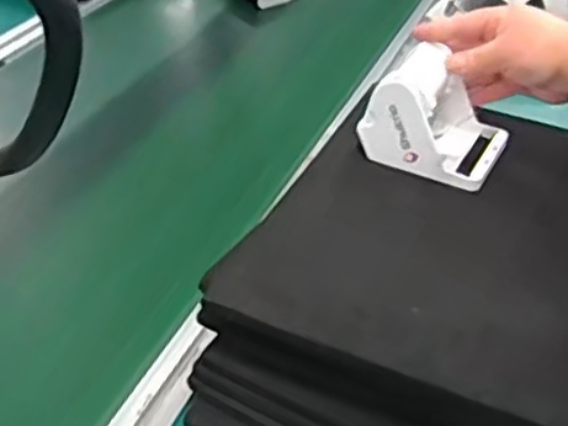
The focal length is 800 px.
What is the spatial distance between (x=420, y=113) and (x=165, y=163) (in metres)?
0.413

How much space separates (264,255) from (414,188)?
15.5cm

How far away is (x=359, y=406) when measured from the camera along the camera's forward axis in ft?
1.695

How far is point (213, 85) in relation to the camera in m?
1.063

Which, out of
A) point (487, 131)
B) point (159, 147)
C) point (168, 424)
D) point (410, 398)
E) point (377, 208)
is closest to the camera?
point (410, 398)

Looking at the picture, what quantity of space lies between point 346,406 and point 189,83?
615mm

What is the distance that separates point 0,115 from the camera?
37.97 inches

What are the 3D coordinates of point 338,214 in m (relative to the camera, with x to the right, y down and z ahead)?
(0.040, 0.001, 0.596)

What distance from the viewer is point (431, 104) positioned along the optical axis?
0.628 metres

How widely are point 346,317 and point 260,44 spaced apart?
71.7 centimetres

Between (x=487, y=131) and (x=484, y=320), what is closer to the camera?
(x=484, y=320)

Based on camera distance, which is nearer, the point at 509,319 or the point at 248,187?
the point at 509,319

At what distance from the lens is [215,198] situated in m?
0.970

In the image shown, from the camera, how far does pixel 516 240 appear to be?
58.9 cm

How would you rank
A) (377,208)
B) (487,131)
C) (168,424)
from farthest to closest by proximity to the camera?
(487,131)
(377,208)
(168,424)

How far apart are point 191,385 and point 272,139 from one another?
570 millimetres

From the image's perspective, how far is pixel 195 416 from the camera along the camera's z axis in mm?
542

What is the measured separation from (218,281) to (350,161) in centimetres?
18.3

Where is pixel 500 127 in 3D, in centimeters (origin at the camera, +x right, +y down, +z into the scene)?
(18.7, -7.4, 70.2)

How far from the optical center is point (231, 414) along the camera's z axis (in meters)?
0.539

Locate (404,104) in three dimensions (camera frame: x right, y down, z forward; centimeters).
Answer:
(9.3, -8.4, 62.6)

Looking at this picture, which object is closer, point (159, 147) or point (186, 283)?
point (186, 283)

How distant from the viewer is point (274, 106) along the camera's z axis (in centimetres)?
110.7
